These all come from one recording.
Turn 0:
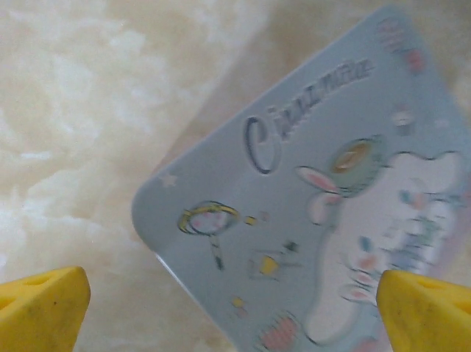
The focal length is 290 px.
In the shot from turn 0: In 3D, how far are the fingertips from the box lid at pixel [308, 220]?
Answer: roughly 45 millimetres
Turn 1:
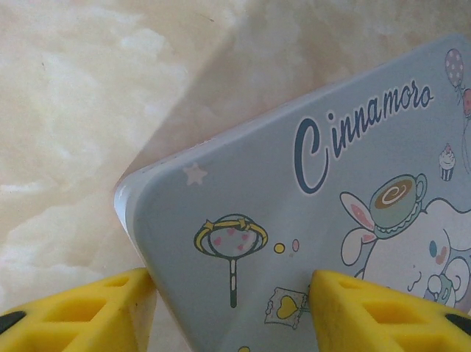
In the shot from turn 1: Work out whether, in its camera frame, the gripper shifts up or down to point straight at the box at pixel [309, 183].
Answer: up
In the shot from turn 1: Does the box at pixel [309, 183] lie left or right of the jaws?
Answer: right
